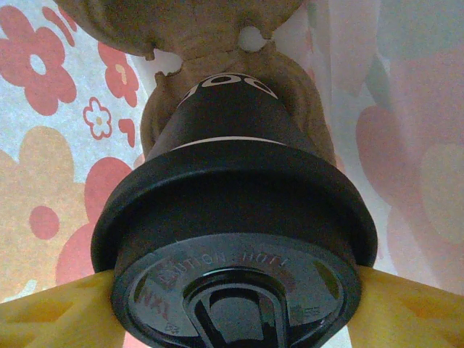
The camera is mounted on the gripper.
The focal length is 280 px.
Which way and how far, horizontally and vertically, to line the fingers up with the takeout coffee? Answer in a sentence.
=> It needs 0.000 metres right and 0.039 metres up.
